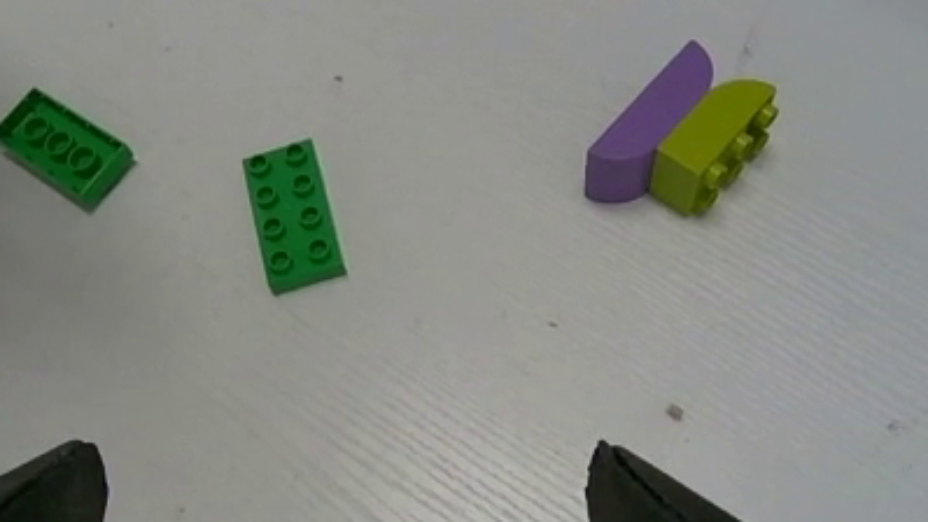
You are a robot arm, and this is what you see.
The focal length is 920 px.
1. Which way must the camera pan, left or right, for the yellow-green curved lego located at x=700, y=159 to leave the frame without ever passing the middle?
left
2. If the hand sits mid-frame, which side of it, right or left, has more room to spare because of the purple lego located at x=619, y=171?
left
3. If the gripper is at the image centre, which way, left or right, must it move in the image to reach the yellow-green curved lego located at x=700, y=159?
right
